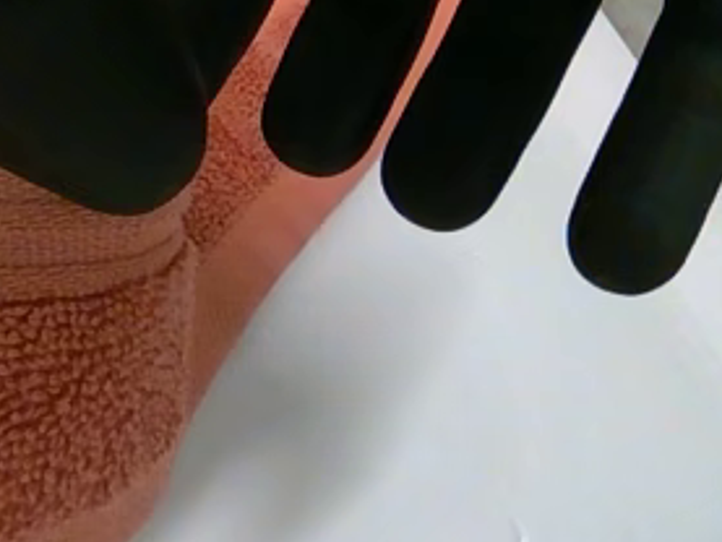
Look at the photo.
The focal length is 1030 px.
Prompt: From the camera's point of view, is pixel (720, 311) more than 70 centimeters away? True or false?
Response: False

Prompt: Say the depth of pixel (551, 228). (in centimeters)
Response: About 34.9 centimeters

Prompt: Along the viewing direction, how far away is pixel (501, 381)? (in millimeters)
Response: About 270 millimeters

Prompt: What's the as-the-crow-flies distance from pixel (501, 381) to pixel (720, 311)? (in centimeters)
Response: About 19.4 centimeters

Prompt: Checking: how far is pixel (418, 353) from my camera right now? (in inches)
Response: About 9.8 inches

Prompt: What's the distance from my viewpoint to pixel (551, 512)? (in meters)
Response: About 0.252 meters

